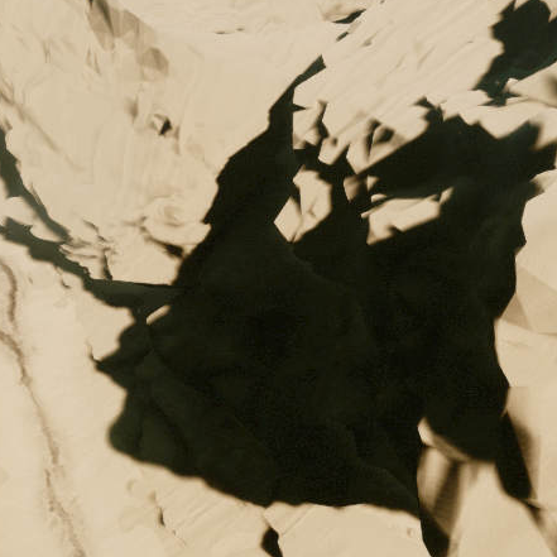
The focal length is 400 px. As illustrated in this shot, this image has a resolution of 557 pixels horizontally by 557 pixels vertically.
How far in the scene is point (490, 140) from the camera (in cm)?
886

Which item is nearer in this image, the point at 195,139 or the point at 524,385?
the point at 524,385

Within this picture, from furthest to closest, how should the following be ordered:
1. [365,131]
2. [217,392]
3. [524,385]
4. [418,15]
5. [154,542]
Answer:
[154,542] > [217,392] > [418,15] > [365,131] > [524,385]

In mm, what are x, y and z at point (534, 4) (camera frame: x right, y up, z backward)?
(7645, 8206, -13537)

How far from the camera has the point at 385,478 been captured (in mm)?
14540

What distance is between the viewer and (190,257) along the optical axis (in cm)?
2187

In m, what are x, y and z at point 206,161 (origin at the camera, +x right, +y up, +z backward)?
(-3.60, 5.67, -19.94)

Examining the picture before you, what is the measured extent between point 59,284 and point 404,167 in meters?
25.1

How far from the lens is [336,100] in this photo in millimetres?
14413

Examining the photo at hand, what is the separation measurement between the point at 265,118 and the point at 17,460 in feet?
72.2

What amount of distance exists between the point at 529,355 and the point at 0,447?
2448 cm

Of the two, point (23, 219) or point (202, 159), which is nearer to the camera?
point (202, 159)

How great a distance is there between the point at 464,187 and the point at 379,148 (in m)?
3.84

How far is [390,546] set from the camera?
20.0m

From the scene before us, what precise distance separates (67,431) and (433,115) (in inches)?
919

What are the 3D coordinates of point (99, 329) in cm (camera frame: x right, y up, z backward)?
(-1222, -346, -2625)

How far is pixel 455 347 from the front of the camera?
7.38 meters

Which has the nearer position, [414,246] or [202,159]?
[414,246]

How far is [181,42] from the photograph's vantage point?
18.5 metres

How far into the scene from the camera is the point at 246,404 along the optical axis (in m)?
17.4

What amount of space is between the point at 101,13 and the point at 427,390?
70.5 feet

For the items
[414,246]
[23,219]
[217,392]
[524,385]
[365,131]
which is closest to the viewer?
[524,385]

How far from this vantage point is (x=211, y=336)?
20.0m
